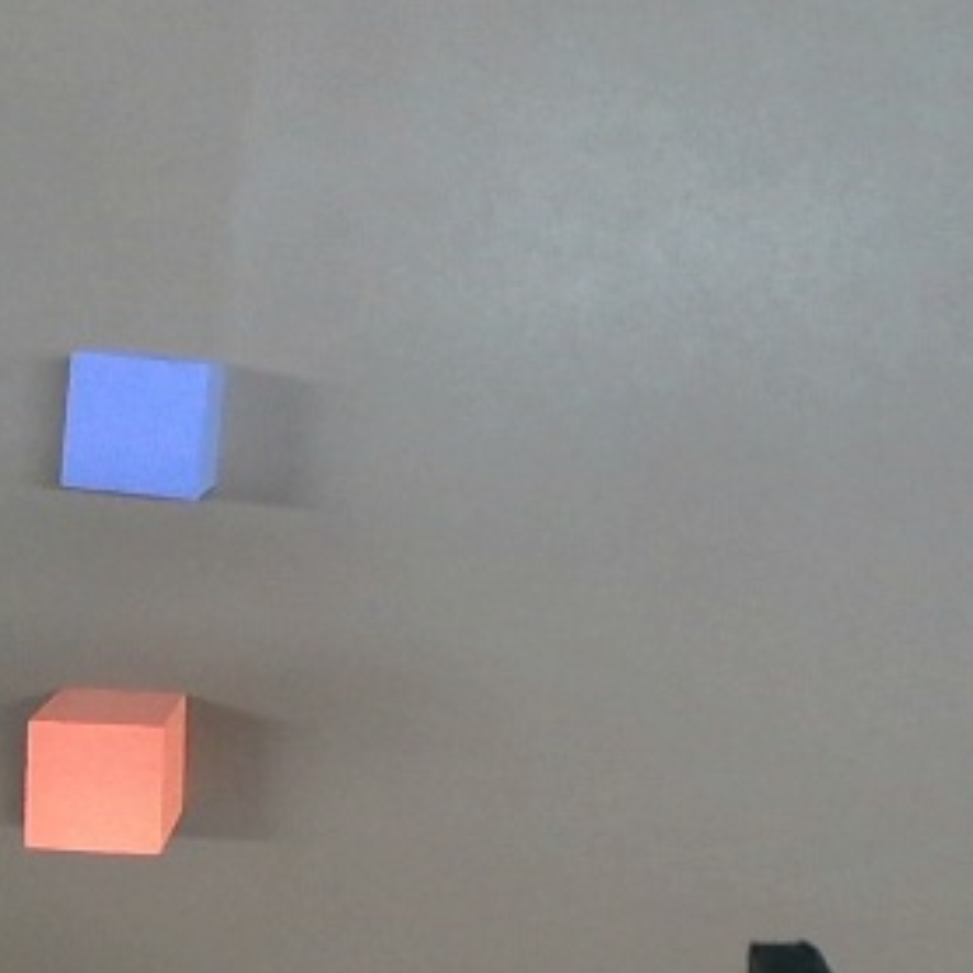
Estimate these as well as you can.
- Is the blue block at (138, 411) skinnier than 3.4 centimeters? Reply YES or NO.
- NO
- Which way must the blue block at (138, 411) move to be centred horizontally in the photo, right or left?
- right
- The blue block at (138, 411) is the goal: which vertical direction on screen gets the orange block at (106, 750) there?
- up
- Is the orange block at (106, 750) too wide to fit between gripper fingers that open to 10 centimeters? Reply YES or NO.
- NO
- Would moving the orange block at (106, 750) left or right bring it to the horizontal centre of the image?
- right
